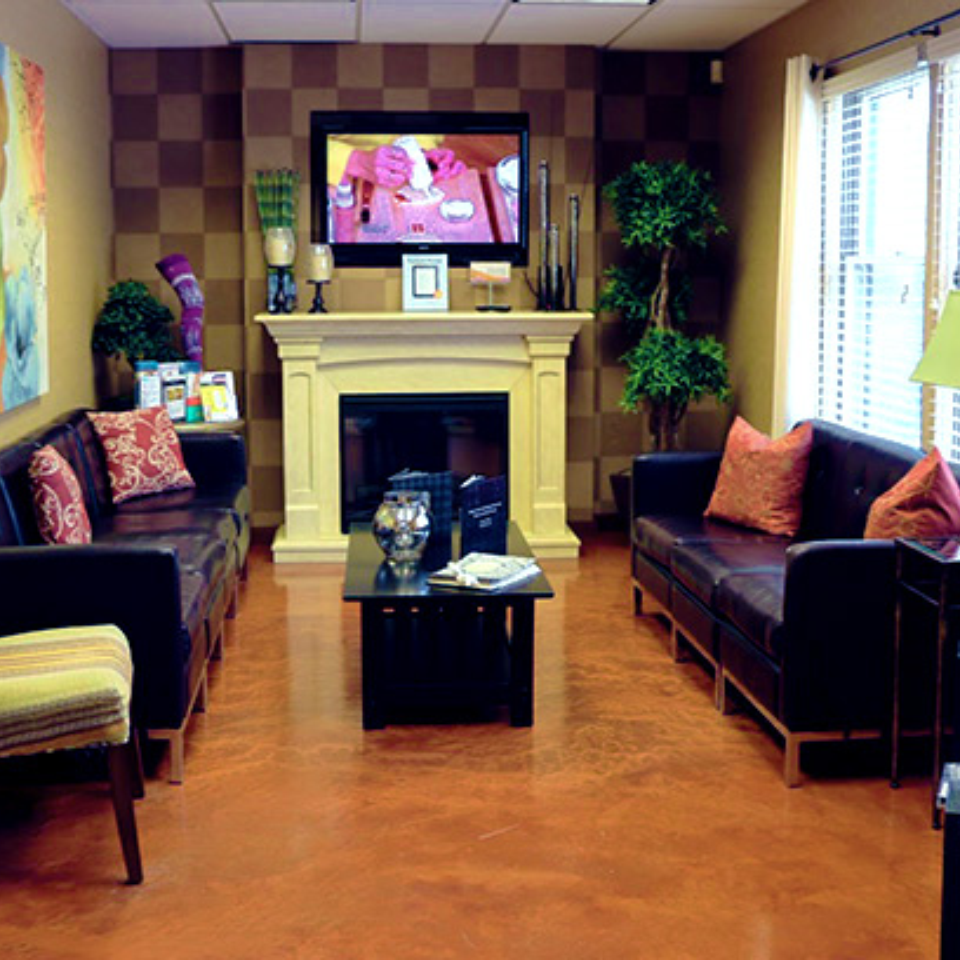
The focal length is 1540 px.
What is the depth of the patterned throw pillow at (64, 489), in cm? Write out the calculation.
Edge pixels: (46, 445), (68, 545)
True span ≈ 34.9 cm
Apparent span = √((68 − 46)² + (545 − 445)²) = 102 px
Distance from the camera = focal length × true span ÷ apparent span = 1540 × 34.9 ÷ 102 = 526.9 cm
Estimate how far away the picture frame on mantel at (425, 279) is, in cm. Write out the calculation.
Edge pixels: (425, 253), (425, 312)
True span ≈ 31.3 cm
Apparent span = 312 − 253 = 59 px
Distance from the camera = focal length × true span ÷ apparent span = 1540 × 31.3 ÷ 59 = 817.0 cm
